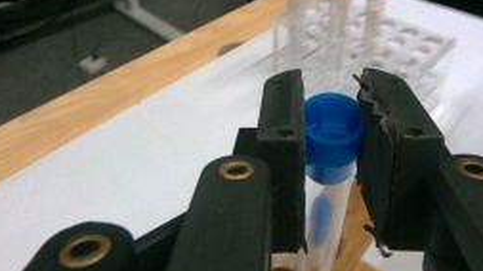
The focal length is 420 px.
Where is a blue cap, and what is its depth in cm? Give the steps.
Position in the image: (333, 107)
Edges: (334, 94), (334, 182)
Size in the image = 182 - 94 = 88 px
Real size ≈ 2.0 cm
Distance from the camera = focal length · real size / size in the image = 420 · 2.0 / 88 = 9.5 cm
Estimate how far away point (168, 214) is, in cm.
30.8
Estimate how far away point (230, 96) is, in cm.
42.1
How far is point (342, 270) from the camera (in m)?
0.188
